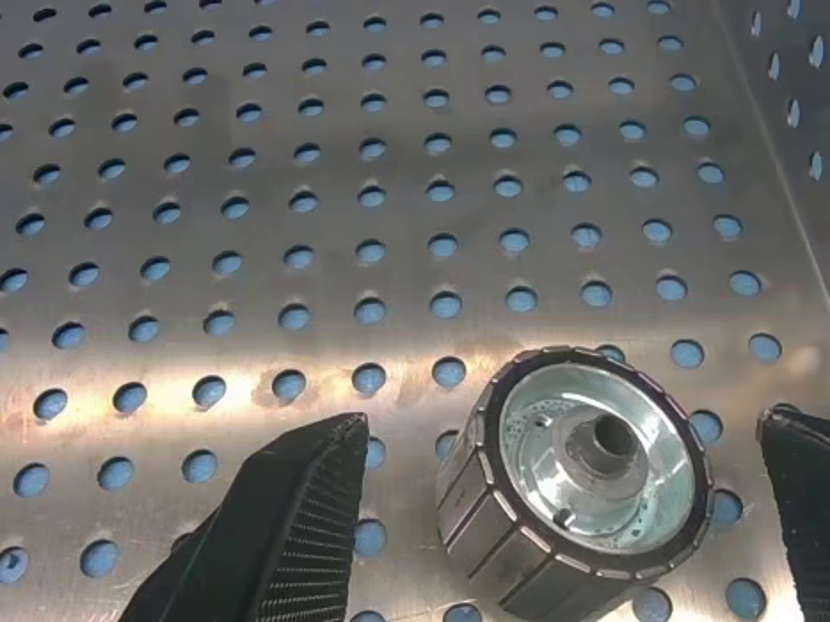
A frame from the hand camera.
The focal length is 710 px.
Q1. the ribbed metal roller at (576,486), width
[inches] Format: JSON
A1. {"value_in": 1.7}

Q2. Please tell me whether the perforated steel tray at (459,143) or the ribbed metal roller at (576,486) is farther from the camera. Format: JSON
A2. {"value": "perforated steel tray"}

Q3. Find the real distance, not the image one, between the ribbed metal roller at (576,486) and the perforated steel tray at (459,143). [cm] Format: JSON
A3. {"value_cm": 10.6}

